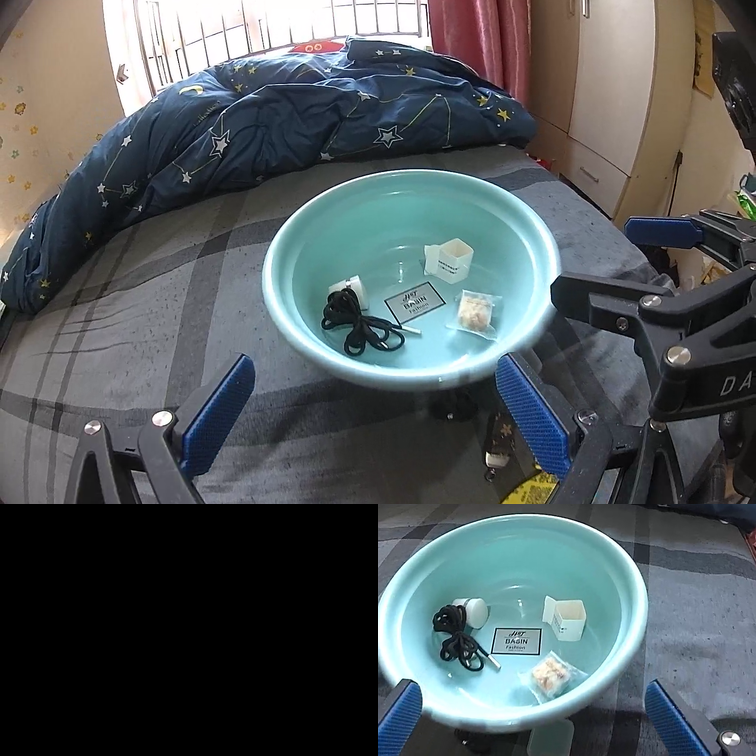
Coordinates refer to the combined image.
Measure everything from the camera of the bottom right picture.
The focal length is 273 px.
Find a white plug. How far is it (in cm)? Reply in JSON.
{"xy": [474, 610], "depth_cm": 32.7}
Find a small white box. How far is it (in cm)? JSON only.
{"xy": [569, 621], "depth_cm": 29.7}
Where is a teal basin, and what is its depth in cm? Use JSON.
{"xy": [399, 583], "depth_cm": 28.1}
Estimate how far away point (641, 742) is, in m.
0.225
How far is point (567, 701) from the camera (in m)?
0.174
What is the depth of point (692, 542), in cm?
42.7
